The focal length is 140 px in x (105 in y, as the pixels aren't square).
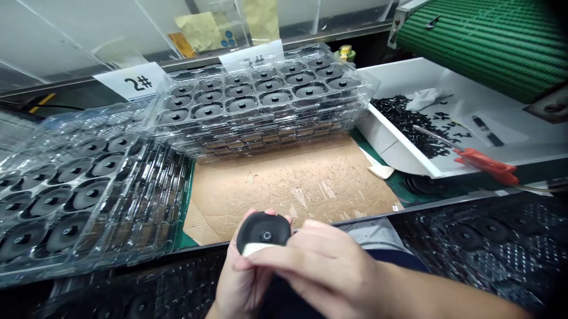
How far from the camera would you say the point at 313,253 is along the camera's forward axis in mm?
106

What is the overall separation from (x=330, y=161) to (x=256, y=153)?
0.219 meters

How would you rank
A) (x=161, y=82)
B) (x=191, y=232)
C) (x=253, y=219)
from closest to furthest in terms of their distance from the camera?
(x=253, y=219)
(x=191, y=232)
(x=161, y=82)

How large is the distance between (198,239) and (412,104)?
79.0cm

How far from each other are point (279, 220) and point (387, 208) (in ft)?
0.922

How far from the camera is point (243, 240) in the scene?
14.6 cm

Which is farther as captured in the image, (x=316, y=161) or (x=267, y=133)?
(x=316, y=161)

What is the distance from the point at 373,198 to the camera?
32.4cm

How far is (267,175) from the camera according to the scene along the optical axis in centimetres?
38.3

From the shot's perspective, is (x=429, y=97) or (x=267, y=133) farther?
(x=429, y=97)

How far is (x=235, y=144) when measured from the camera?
364 mm

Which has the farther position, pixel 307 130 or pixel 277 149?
pixel 277 149

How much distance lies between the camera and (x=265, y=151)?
0.422m

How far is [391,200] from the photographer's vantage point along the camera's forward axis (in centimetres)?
31.7

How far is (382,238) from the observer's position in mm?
307

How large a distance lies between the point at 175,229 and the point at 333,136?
0.517 meters

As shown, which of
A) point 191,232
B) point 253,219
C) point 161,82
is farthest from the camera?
point 161,82

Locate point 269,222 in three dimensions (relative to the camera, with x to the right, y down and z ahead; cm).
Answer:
(-1.4, 10.3, 16.8)

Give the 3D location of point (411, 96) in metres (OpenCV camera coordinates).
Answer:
(0.456, -0.294, 0.483)

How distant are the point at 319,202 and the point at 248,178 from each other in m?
0.204

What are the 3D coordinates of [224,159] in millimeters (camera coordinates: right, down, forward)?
(-178, 1, 427)

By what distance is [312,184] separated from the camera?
1.167 ft

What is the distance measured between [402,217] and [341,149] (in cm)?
36.1
